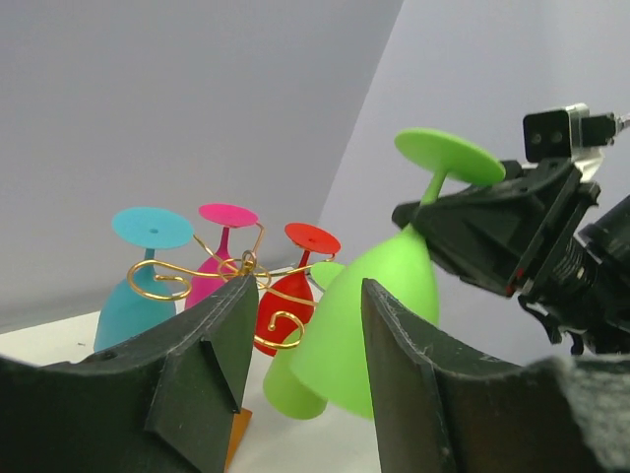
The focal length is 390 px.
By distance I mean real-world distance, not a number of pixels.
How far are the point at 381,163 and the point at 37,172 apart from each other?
2.346 ft

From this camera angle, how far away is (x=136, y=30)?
1.770ft

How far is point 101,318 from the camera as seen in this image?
408 mm

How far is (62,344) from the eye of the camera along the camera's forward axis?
626 millimetres

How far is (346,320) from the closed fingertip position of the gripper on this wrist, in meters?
0.087

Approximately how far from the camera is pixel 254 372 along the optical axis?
71.3 cm

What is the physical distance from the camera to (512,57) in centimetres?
76.9

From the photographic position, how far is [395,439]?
0.085m

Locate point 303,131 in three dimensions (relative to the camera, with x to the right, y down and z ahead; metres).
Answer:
(-0.036, -0.251, 0.892)

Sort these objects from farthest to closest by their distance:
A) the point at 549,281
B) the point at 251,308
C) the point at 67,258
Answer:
the point at 67,258
the point at 549,281
the point at 251,308

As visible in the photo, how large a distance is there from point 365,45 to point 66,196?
0.689 metres

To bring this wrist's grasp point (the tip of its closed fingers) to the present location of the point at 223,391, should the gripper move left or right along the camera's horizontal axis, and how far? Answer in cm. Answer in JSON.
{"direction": "left", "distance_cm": 2.2}

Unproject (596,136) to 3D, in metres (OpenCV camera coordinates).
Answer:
(0.202, -0.076, 0.278)

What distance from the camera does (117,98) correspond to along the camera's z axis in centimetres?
57.5

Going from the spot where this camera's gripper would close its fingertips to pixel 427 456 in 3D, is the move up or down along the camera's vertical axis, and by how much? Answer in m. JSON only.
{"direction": "down", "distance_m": 0.023}

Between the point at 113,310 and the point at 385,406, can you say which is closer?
the point at 385,406

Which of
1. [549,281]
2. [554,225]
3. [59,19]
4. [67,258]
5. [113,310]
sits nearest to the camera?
[554,225]

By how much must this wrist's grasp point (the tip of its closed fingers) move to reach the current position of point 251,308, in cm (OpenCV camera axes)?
(-2.1, 1.0, -0.2)

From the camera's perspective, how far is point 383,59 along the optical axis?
0.951 meters

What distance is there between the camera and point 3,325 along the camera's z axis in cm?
63.3

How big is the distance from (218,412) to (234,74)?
691 millimetres

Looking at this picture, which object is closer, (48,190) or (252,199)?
(48,190)

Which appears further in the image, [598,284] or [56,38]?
[56,38]

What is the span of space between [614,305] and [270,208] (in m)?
0.762

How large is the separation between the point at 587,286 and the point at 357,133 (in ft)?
2.622

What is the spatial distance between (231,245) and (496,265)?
75.8 cm

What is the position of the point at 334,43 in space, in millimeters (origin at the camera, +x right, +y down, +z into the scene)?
(32, -415, 809)
